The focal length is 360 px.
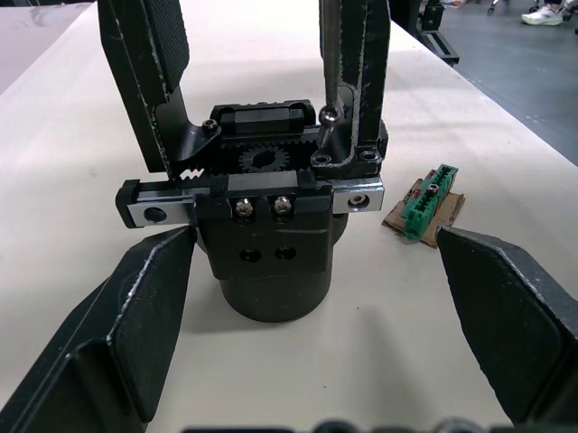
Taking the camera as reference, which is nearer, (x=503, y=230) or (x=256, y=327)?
(x=256, y=327)

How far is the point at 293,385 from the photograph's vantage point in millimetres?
116

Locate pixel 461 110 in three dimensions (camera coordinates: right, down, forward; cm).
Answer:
(12.6, -7.4, 25.2)

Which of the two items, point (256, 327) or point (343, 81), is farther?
point (256, 327)

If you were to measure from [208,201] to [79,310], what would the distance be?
37mm

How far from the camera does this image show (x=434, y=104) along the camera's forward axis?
26.1cm

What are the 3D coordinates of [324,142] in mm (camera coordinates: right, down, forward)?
(11, -21, 104)

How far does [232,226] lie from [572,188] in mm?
191

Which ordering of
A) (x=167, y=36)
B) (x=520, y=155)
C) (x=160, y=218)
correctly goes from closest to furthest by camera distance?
1. (x=167, y=36)
2. (x=160, y=218)
3. (x=520, y=155)

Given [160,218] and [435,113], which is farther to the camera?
[435,113]

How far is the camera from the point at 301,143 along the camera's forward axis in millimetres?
117

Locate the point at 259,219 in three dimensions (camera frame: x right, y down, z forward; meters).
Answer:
(-0.007, 0.002, 0.088)

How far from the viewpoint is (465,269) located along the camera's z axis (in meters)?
0.086

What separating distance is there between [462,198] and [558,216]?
45mm

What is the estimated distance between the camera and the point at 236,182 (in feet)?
0.306

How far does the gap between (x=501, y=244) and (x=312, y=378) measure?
7.3 centimetres

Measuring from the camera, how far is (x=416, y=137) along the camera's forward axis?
8.99 inches

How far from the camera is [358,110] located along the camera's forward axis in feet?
0.288

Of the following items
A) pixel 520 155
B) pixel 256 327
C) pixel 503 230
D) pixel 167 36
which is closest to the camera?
pixel 167 36

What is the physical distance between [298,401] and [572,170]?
195 millimetres

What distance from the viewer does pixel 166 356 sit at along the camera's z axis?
0.253 ft

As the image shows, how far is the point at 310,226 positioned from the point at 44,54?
45.2 cm

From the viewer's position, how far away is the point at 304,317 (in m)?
0.135
